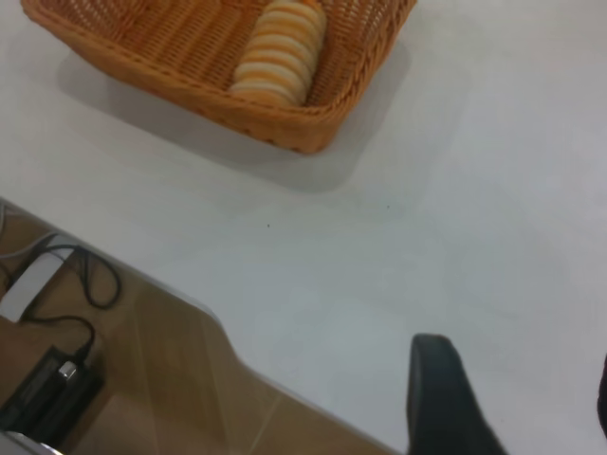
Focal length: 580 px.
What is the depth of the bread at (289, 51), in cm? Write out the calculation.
Physical size ≈ 6.0 cm
Endpoints: (249, 41), (317, 59)
Size in the image = sqrt((317 - 249)^2 + (59 - 41)^2) = 70 px
Depth = focal length * physical size / size in the image = 580 * 6.0 / 70 = 49.7 cm
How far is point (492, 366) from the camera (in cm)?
42.9
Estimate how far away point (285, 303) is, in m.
0.450
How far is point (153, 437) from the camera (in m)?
1.210
